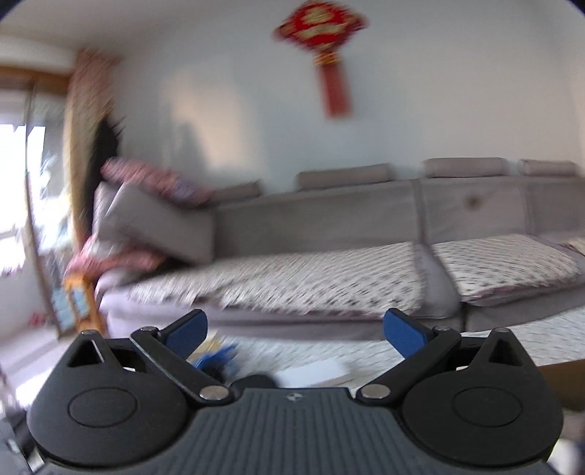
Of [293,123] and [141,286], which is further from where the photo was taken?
[293,123]

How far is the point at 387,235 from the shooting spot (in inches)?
51.03

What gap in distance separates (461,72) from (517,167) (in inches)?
24.91

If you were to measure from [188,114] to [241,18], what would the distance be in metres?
0.769

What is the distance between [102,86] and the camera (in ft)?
4.584

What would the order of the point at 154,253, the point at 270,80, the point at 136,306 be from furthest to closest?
the point at 270,80, the point at 154,253, the point at 136,306

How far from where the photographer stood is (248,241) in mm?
1486

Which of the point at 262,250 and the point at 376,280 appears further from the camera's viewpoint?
the point at 262,250

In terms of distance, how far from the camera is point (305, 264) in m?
1.112

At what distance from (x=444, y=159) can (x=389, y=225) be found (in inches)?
18.40

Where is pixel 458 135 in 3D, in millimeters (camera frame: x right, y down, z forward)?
(866, -618, 1199)

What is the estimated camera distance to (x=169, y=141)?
1601 mm

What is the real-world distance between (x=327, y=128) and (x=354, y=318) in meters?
1.057

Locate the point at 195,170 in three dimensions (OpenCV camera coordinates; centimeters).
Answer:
(-65.0, -50.2, 159.7)

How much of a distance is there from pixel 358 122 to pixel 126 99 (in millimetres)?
1801

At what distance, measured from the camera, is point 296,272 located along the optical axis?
101.1 centimetres

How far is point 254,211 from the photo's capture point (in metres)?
1.466

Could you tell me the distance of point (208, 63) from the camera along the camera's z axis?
55.87 inches

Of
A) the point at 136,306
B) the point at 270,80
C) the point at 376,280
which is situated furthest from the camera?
the point at 270,80

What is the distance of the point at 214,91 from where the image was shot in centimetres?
145.9

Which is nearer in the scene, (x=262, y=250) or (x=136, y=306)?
(x=136, y=306)

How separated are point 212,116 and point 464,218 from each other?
155.2cm

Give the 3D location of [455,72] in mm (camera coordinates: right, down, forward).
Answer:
(888, -1000, 1111)
